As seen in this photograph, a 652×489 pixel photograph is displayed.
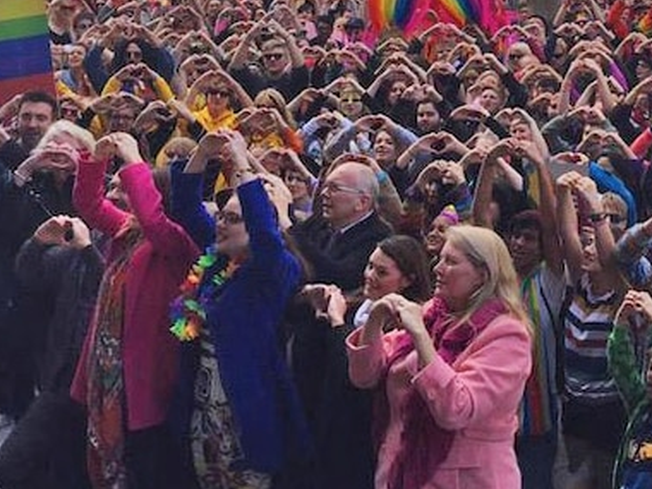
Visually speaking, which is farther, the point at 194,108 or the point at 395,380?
the point at 194,108

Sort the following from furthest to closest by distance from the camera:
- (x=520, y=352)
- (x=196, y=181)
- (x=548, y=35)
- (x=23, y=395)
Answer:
(x=548, y=35)
(x=23, y=395)
(x=196, y=181)
(x=520, y=352)

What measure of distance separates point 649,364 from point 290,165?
103 inches

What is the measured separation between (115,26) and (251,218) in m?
7.51

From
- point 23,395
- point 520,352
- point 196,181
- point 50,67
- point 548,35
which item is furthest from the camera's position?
point 548,35

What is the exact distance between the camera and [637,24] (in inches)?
586

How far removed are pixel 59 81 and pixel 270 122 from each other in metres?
3.53

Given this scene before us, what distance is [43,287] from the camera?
21.9ft

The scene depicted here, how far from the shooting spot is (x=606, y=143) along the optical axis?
8.10 metres

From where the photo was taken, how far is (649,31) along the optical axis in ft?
46.1

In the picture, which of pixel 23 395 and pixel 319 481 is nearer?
pixel 319 481

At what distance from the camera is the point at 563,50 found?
42.1 feet

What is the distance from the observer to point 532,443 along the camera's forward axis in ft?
19.2

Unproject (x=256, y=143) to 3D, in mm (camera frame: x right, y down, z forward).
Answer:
(-361, -530, 8581)

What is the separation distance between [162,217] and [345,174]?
76cm

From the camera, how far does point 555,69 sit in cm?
1188

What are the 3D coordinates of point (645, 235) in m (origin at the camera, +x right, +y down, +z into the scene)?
(1.17, -0.03, 5.90)

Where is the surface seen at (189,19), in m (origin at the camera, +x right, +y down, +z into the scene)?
(-1.24, -2.06, 15.05)

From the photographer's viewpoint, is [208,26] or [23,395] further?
[208,26]

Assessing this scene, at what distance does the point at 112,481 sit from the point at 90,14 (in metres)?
10.5

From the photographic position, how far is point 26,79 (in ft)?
32.4

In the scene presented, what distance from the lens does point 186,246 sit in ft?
19.2

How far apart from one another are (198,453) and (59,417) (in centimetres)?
94
